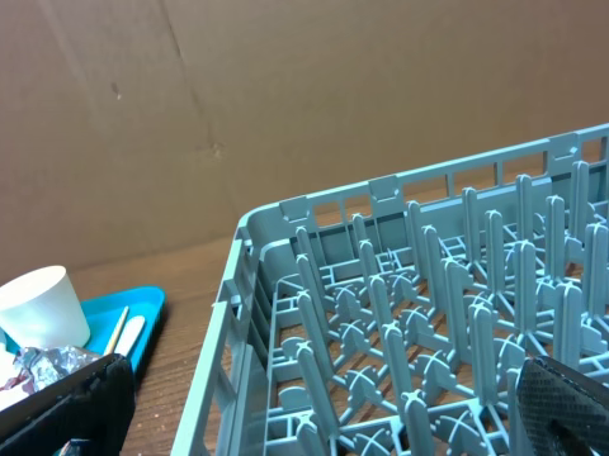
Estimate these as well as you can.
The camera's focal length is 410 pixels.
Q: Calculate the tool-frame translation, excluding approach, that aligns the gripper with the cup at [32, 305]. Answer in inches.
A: Left: 11.1 inches, down: 6.3 inches.
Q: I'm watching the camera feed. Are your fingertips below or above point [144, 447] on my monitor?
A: Above.
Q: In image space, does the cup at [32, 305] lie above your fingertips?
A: Yes.
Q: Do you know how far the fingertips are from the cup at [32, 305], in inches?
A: 16.1 inches.
